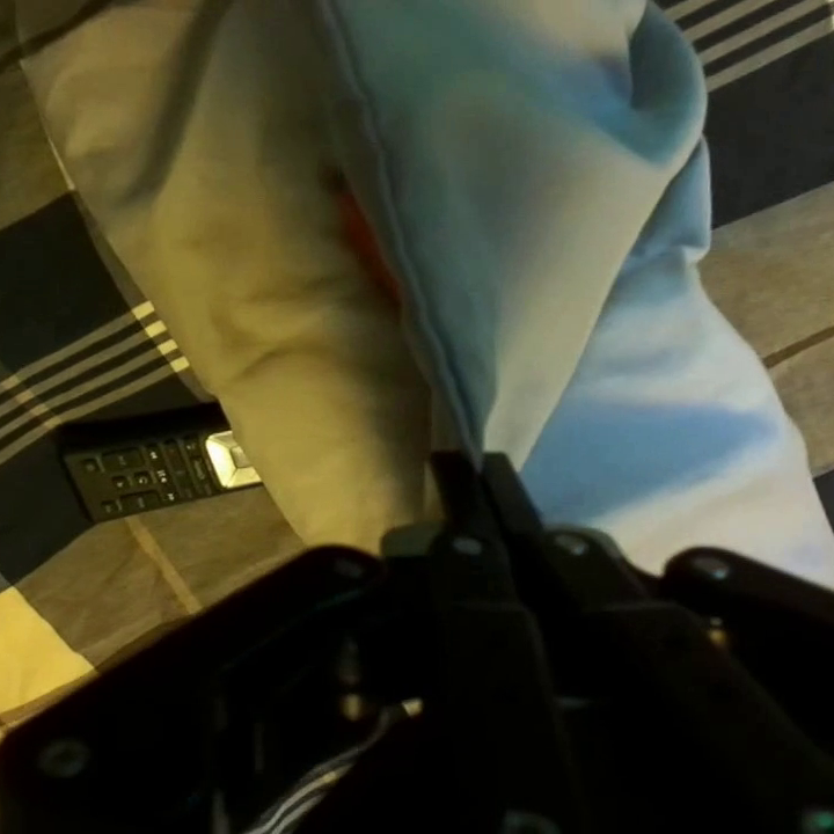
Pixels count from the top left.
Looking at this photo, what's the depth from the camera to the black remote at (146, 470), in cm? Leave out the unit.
42

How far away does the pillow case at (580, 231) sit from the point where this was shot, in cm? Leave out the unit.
18

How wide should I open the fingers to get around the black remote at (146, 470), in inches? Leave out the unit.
2

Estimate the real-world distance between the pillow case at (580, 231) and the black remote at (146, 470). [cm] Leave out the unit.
29

